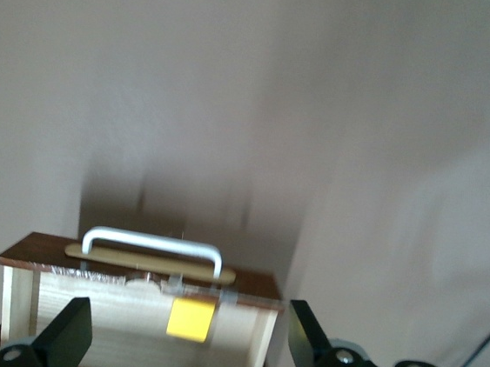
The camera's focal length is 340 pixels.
Query: Which side edge of the image, left or right, would the handle reach first if pushed sideways along the shortest route out?
Result: Left
Query: Taking the top-left corner as the origin, which would have the minimum y pixel coordinate, the block seen at column 191, row 319 or the handle?
Result: The handle
Query: If the hand sits mid-frame, which side of it, right or left, has less room to spare because of the handle?
Result: Left
